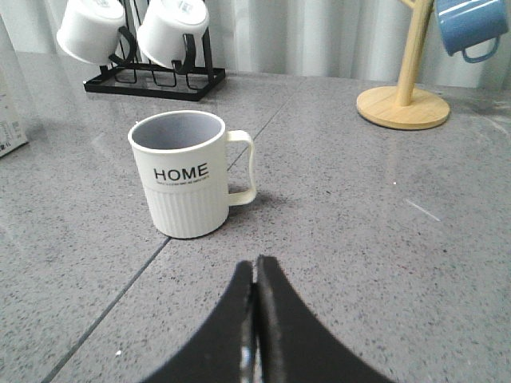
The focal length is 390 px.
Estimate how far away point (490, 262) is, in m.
0.325
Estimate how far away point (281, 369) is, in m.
0.063
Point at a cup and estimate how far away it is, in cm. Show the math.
Location: (203, 199)
Endpoints: (182, 111), (216, 227)
Apparent span = √((216 − 182)² + (227 − 111)²) = 121 px
True span ≈ 11.3 cm
Depth = focal length × true span ÷ apparent span = 390 × 11.3 ÷ 121 = 36.4 cm
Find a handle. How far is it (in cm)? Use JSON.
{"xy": [245, 197], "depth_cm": 39.1}
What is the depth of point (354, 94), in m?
0.642
